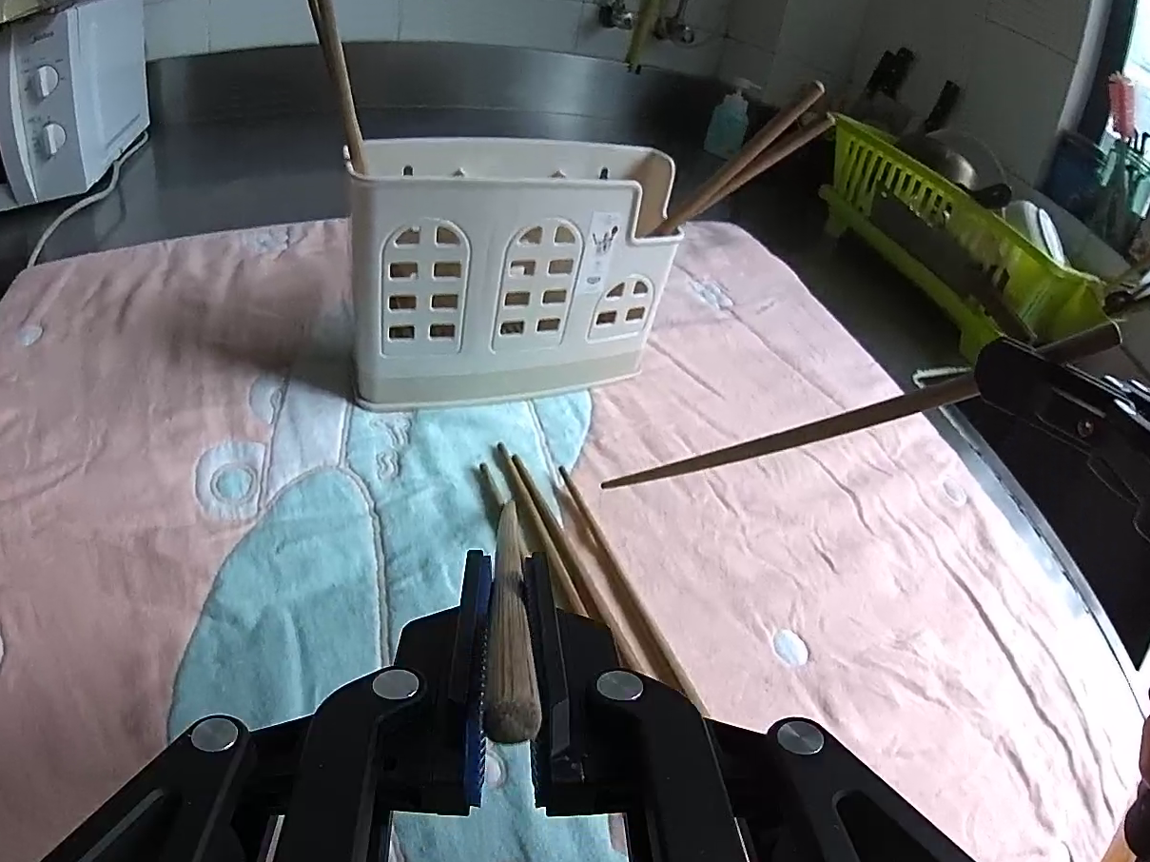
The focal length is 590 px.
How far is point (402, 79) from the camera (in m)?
0.889
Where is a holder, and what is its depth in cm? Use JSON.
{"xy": [503, 301], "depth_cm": 31.4}
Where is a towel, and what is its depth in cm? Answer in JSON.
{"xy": [76, 491], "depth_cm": 26.0}
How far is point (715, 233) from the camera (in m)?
0.611
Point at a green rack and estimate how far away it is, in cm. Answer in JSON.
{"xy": [967, 244], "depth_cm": 53.6}
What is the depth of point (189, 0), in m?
0.672
